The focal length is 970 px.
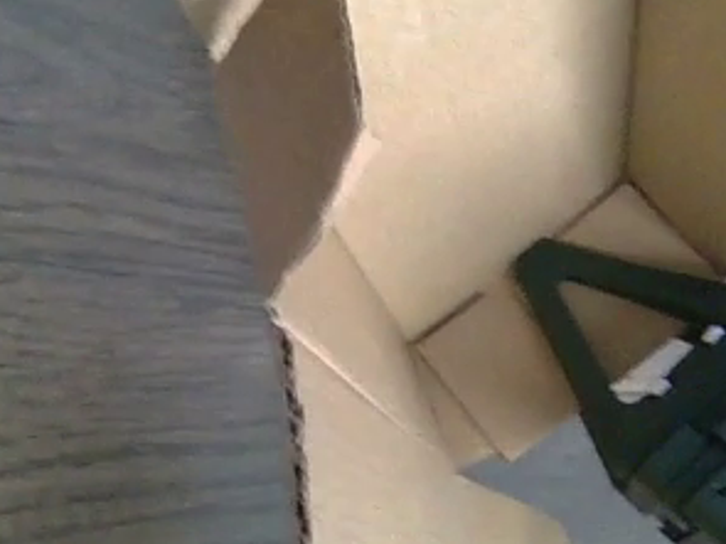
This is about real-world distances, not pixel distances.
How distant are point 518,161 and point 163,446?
0.509 ft

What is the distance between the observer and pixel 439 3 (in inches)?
8.01

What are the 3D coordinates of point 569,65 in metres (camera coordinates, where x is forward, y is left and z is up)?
(0.251, -0.050, 0.050)

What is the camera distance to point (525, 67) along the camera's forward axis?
0.787ft

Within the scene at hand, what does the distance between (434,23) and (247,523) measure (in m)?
0.212

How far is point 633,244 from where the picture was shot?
319 mm

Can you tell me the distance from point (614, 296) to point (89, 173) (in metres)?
0.183

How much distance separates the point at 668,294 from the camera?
12.01 inches

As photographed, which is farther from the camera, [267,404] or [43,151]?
[267,404]

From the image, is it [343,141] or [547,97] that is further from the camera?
[547,97]

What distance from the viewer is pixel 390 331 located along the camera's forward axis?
0.288m

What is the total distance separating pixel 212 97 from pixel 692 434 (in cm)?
23.4

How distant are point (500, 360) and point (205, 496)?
116mm

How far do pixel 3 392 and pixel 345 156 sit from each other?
19.5cm

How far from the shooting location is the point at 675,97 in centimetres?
25.9

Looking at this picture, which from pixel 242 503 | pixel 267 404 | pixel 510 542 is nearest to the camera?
pixel 510 542

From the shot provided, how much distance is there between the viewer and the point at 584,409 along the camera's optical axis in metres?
0.296

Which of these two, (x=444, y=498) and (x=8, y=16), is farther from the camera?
(x=8, y=16)

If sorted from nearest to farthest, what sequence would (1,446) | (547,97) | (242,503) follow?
(547,97)
(1,446)
(242,503)

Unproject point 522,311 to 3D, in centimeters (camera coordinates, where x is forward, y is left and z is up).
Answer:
(32.1, -5.1, -1.3)

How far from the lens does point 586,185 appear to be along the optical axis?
0.311 meters

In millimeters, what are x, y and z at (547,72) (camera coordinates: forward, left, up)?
(248, -44, 48)

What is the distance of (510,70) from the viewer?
0.779 feet
